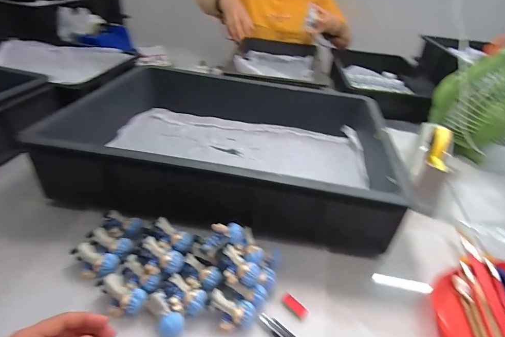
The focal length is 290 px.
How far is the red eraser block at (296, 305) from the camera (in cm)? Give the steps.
Edges: (283, 295), (306, 316)
Real size: about 4.1 cm
Size in the image = sqrt((306 - 283)^2 + (316 - 295)^2) = 31 px
Depth = focal length * real size / size in the image = 290 * 4.1 / 31 = 38.4 cm
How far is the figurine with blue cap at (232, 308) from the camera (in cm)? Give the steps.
Edges: (210, 296), (254, 315)
Real size: about 5.9 cm
Size in the image = sqrt((254 - 210)^2 + (315 - 296)^2) = 48 px
Depth = focal length * real size / size in the image = 290 * 5.9 / 48 = 35.6 cm
